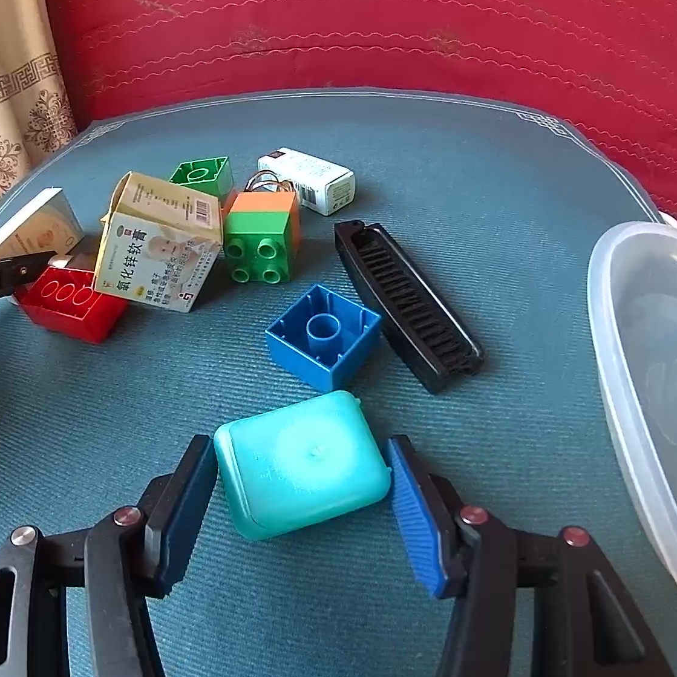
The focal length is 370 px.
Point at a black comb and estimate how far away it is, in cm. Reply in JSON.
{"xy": [425, 331], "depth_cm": 14.0}
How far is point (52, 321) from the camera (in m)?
0.165
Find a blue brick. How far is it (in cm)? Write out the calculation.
Location: (324, 337)
Edges: (295, 375), (346, 298)
Apparent size = sqrt((346 - 295)^2 + (375 - 298)^2) = 92 px
True size: about 3.5 cm
Depth = focal length * true size / apparent size = 370 * 3.5 / 92 = 14.1 cm
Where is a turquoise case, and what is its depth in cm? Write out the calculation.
Location: (307, 463)
Edges: (225, 487), (375, 442)
Apparent size = sqrt((375 - 225)^2 + (487 - 442)^2) = 157 px
True size: about 4.7 cm
Depth = focal length * true size / apparent size = 370 * 4.7 / 157 = 11.1 cm
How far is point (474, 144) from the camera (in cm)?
28.4
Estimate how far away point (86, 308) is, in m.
0.162
